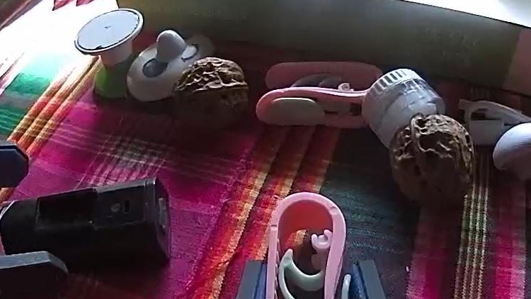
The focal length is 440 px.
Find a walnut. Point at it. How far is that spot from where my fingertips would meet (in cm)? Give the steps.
Where the fingertips would meet: pixel (308, 284), depth ≈ 12.9 cm
Walnut: pixel (211, 90), depth ≈ 15.9 cm
Ahead = object depth − fingertip depth = 15.9 − 12.9 = 3.0 cm
Right of the fingertips ≈ -3.6 cm
Down from the fingertips ≈ -6.4 cm
Total distance = √(ahead² + right² + down²) = √(3.0² + (-3.6)² + (-6.4)²) = 7.9 cm
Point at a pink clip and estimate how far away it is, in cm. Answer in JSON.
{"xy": [309, 212], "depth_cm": 12.6}
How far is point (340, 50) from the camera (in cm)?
19.4
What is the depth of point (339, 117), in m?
0.17
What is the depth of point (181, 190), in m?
0.16
